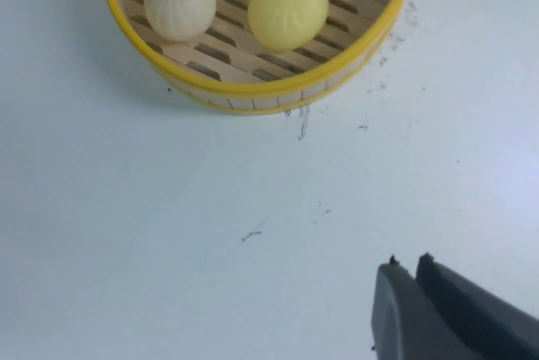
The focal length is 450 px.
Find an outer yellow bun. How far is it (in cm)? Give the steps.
Position in the image: (287, 21)
Edge pixels: (249, 25), (323, 25)
Size in pixels = 323 - 249 = 74 px
Actual size: about 5.1 cm
Distance from the camera = focal length * actual size / size in pixels = 450 * 5.1 / 74 = 31.0 cm
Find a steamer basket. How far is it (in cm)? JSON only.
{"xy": [240, 78], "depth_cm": 33.7}
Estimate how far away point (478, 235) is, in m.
0.33
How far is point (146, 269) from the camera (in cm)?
37.9
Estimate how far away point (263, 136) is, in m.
0.37
